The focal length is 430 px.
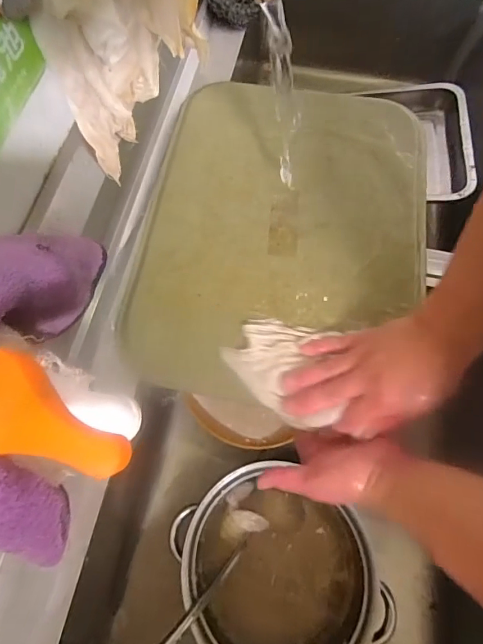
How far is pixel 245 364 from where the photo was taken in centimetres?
48.7

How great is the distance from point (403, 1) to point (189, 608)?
1008mm

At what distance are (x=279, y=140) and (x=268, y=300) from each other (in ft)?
0.760

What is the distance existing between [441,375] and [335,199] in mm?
250

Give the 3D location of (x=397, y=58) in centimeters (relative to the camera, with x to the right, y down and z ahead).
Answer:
(33.6, -56.8, 85.4)

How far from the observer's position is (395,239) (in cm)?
54.1

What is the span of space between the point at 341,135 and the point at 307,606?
23.65 inches

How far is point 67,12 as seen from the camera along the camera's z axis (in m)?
0.279

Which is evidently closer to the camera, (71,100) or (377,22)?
(71,100)

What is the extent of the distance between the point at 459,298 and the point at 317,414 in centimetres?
17.7

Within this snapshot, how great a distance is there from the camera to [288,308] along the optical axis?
1.667 feet

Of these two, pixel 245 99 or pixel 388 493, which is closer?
pixel 388 493

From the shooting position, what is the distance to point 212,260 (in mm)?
519

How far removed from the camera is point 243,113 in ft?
1.917

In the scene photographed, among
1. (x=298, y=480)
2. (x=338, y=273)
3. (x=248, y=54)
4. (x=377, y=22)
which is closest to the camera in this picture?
(x=298, y=480)

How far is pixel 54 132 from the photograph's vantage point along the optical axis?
15.88 inches

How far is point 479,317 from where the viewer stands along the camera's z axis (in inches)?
15.82

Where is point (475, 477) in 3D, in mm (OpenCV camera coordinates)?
(195, 124, 405)

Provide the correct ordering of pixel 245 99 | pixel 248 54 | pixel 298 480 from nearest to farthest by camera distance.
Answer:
1. pixel 298 480
2. pixel 245 99
3. pixel 248 54

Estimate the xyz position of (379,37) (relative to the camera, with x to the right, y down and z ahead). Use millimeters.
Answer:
(289, -594, 822)

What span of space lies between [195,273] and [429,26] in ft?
2.333

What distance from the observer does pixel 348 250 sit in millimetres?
532
